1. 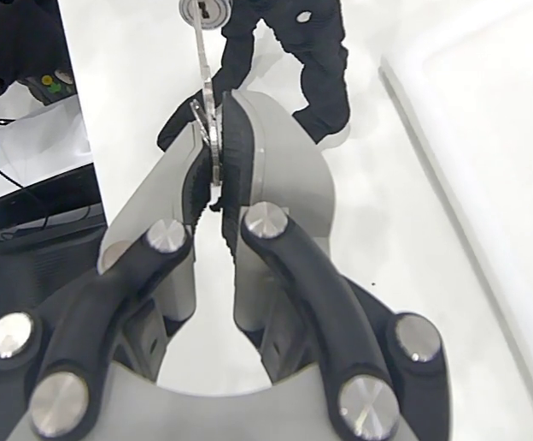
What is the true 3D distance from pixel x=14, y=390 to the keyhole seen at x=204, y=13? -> Somewhere around 4.9 in.
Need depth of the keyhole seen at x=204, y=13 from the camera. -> 5.4 in, roughly.
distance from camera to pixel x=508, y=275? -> Maybe 10.0 in.
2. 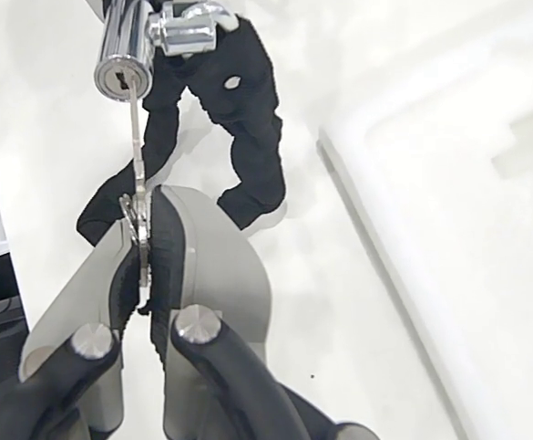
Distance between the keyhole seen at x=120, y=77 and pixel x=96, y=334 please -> Roughly 3.8 in.
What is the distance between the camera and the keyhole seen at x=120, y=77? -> About 5.6 in from the camera.
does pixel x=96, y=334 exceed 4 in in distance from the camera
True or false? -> False.
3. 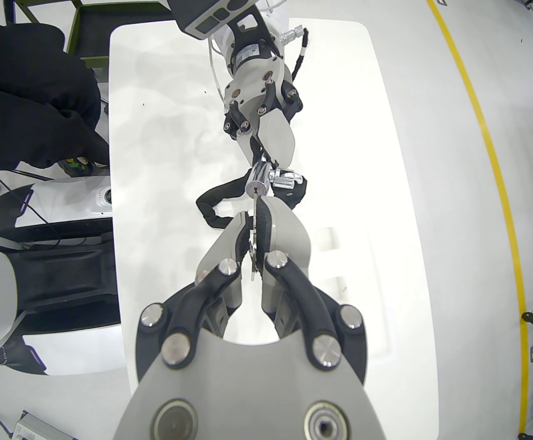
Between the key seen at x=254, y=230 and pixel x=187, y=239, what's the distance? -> 11.0 in or so.
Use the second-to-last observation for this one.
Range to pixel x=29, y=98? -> Approximately 13.7 in.
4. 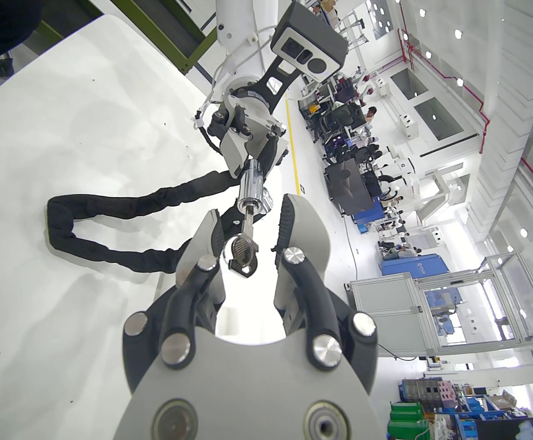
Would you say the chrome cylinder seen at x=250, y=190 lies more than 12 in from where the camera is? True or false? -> False.
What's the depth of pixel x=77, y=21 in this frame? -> 29.9 in from the camera.
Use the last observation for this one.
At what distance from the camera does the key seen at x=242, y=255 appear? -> Somewhere near 4.6 in.
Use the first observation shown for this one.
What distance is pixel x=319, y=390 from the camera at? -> Approximately 2.7 in.
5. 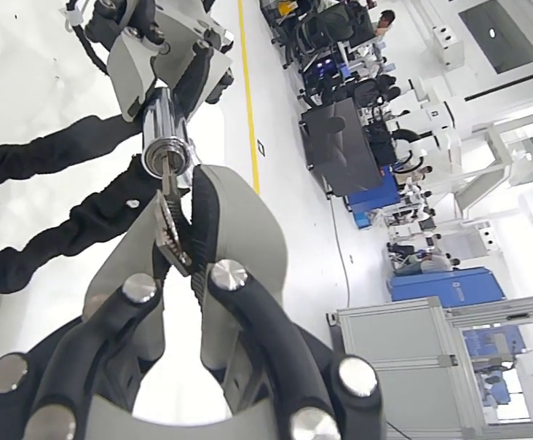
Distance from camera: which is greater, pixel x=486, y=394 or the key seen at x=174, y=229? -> The farther one is pixel x=486, y=394.
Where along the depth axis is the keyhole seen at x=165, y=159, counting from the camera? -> 4.9 in from the camera.
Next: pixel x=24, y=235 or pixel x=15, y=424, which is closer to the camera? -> Pixel x=15, y=424, by the look of it.
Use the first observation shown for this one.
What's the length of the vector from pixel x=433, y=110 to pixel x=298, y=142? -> ~7.3 in
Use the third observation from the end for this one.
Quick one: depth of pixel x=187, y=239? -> Depth: 14.3 in.
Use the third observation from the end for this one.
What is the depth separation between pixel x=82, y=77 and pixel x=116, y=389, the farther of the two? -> Roughly 11.5 in.
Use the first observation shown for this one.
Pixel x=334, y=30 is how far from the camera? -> I'd say 7.5 in.
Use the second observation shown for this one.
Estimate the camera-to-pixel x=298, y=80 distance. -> Approximately 12.4 in.
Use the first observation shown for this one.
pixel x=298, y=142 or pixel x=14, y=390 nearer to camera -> Pixel x=14, y=390.
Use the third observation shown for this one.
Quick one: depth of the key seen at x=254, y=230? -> About 4.6 in from the camera.
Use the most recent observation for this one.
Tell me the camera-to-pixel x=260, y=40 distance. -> The camera is 153.6 in from pixel x=260, y=40.
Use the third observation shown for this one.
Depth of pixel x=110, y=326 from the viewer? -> About 21.3 in.
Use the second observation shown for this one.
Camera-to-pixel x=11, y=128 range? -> 13.7 in or so.
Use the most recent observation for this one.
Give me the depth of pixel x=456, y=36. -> The camera is 215.7 in from pixel x=456, y=36.
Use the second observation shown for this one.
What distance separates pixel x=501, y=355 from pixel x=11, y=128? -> About 15.4 in apart.
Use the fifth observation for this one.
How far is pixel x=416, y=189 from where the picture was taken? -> 211.0 in from the camera.
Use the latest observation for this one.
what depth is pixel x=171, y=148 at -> 5.0 in from the camera.
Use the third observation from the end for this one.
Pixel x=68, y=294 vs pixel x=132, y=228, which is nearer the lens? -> Pixel x=132, y=228.
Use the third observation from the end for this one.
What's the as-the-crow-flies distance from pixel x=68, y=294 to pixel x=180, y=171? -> I'd say 23.1 in.
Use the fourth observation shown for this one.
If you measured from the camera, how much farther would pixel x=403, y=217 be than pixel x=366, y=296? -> Approximately 94.2 in.
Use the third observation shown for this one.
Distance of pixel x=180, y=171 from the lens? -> About 14.8 in.
